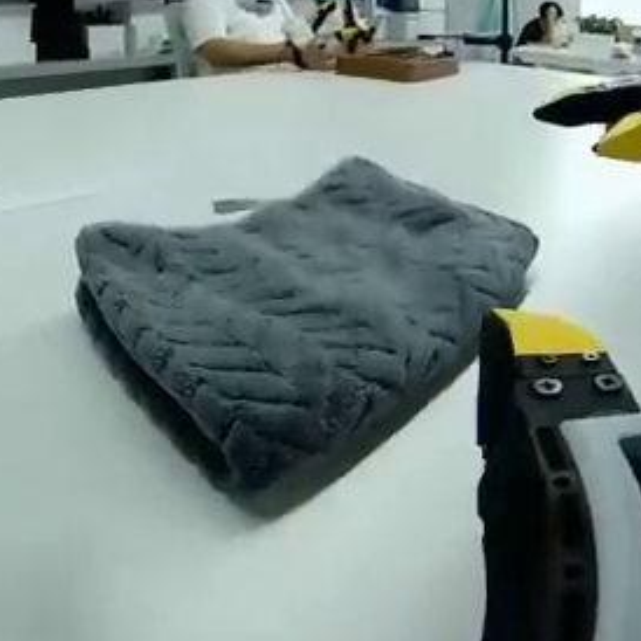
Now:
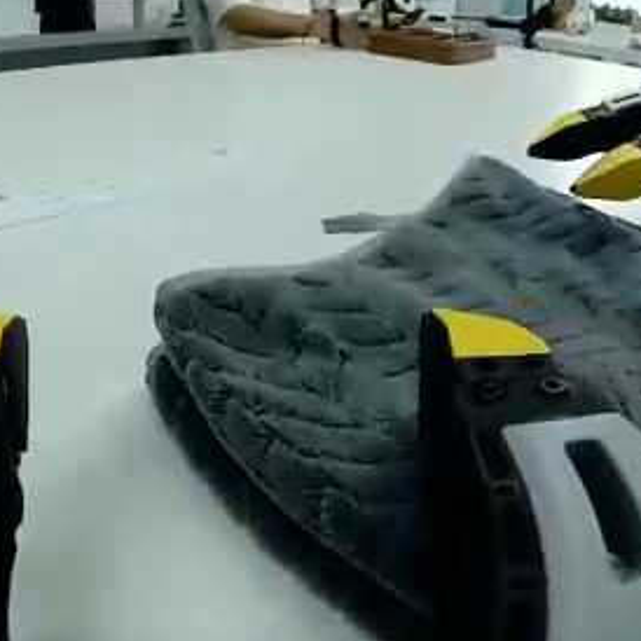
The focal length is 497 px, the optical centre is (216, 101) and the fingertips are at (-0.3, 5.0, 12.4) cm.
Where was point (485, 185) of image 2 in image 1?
[347, 178]
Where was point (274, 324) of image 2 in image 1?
[146, 254]
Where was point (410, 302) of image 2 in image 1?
[255, 253]
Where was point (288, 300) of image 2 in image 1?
[159, 241]
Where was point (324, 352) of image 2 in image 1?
[177, 275]
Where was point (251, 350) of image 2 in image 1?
[130, 268]
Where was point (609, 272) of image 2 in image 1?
[434, 242]
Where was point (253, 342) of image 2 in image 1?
[133, 265]
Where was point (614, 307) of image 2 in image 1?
[421, 266]
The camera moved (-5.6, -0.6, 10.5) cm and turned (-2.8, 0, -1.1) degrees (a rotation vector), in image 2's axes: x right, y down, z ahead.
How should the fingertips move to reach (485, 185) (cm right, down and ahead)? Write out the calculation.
In image 1: (347, 178)
Lens distortion: too large to triangulate
Estimated depth ≈ 25.0 cm
Right of the camera ≈ 15.3 cm
Down from the camera ≈ 4.8 cm
From the fingertips = (right, down, depth) - fingertips = (15.3, 4.8, 25.0) - (-0.3, 5.0, 12.4) = (15.6, -0.2, 12.6) cm
Between the fingers? no
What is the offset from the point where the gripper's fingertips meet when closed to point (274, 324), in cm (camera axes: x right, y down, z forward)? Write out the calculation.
In image 1: (146, 254)
Lens distortion: too large to triangulate
Estimated depth ≈ 15.1 cm
Right of the camera ≈ 1.9 cm
Down from the camera ≈ 7.3 cm
From the fingertips = (right, down, depth) - fingertips = (1.9, 7.3, 15.1) - (-0.3, 5.0, 12.4) = (2.2, 2.3, 2.7) cm
Between the fingers? no
